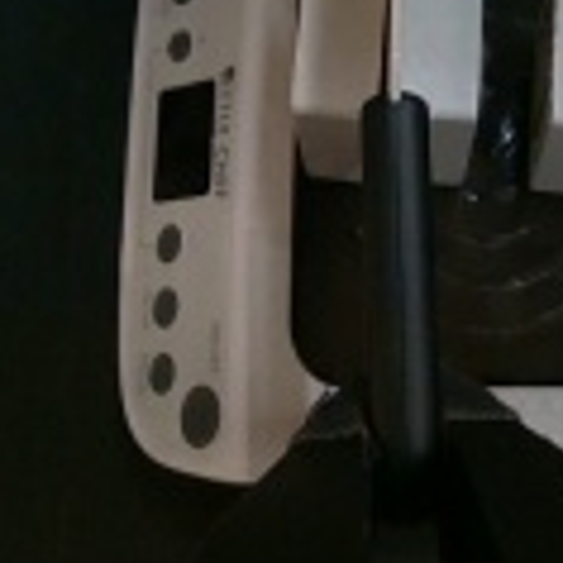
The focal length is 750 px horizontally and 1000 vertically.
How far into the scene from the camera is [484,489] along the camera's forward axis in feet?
0.304

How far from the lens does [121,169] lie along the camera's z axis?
0.855ft

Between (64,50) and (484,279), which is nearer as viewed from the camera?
(484,279)

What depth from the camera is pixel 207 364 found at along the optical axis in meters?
0.213

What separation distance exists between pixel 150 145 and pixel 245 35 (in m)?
0.039

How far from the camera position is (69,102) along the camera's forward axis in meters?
0.270

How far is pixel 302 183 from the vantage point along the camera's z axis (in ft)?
0.707

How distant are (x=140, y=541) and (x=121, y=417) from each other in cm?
3.0

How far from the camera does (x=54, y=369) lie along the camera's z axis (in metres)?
0.249

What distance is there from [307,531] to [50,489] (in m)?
0.173

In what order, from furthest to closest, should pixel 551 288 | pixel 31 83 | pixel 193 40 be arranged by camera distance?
pixel 31 83 → pixel 193 40 → pixel 551 288

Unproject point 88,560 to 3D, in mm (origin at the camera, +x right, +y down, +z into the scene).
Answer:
(-58, 64, 234)

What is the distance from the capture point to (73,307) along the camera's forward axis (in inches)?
9.96

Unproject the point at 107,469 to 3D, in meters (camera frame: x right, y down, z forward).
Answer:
(-0.054, 0.044, 0.239)

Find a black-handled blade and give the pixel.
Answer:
[388, 250]

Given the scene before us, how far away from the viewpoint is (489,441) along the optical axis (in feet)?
0.340

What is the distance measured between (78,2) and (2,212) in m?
0.063

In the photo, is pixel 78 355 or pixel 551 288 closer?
pixel 551 288
